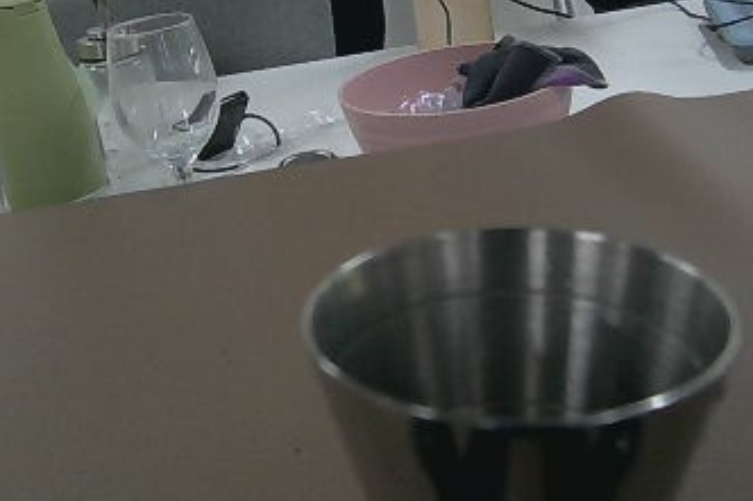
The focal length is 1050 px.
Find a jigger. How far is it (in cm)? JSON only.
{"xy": [525, 377], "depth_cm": 15.1}
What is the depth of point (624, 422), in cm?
11.8
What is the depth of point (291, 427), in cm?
41.1
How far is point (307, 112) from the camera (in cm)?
116.4
